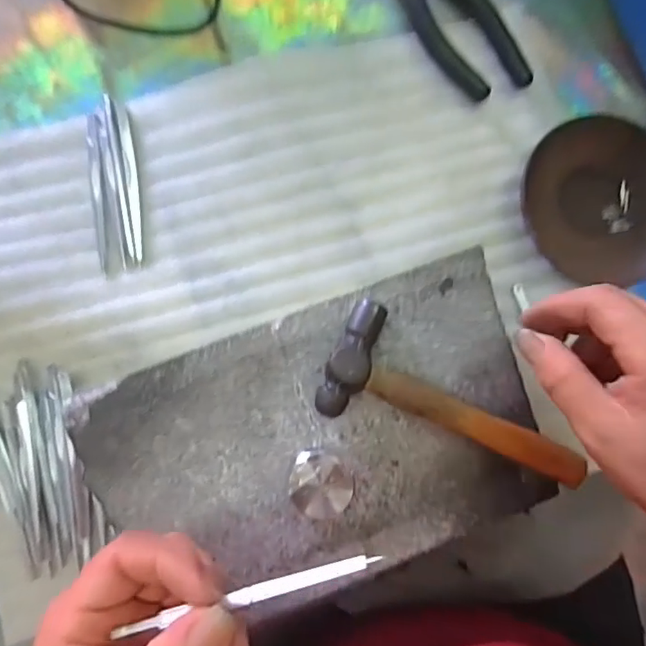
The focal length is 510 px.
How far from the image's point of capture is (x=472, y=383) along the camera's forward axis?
0.953 feet

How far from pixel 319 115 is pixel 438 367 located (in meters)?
0.192

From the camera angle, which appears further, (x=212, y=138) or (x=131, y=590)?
(x=212, y=138)

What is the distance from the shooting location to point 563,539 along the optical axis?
414mm

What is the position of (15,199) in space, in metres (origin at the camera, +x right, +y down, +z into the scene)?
(-0.196, -0.078, 0.323)

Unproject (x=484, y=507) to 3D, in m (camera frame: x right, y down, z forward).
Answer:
(0.091, 0.105, 0.287)

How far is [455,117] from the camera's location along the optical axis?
14.23 inches

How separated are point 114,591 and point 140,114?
28.4 cm

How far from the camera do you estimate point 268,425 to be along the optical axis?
0.277m

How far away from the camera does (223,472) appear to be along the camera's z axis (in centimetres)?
27.2

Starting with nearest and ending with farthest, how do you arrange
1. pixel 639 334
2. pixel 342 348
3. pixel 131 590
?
pixel 131 590, pixel 639 334, pixel 342 348

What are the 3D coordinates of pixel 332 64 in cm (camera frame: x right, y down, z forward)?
(0.6, -17.7, 35.7)

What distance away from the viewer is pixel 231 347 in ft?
0.914

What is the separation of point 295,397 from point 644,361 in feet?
0.539

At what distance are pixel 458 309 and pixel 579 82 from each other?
212 mm

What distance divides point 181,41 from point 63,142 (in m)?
0.105

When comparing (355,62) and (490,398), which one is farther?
(355,62)

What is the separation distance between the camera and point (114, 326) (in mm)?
321

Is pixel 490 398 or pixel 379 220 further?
pixel 379 220

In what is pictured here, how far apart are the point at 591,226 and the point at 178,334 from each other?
0.965 ft

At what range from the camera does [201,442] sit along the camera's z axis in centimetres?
27.3

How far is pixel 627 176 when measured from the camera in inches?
14.49

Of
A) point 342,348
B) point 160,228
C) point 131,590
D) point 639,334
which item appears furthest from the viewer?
point 160,228
